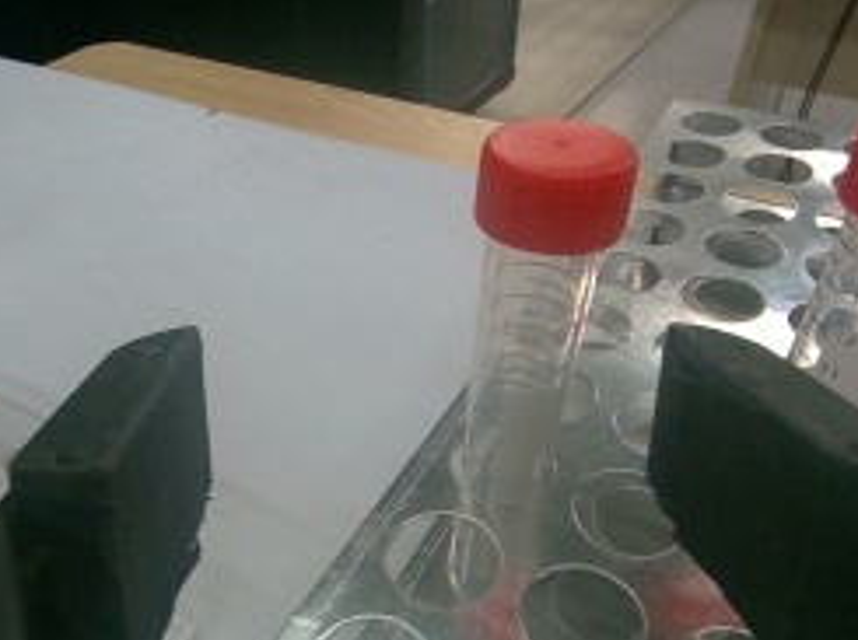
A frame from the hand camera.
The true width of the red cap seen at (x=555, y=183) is 20 millimeters.
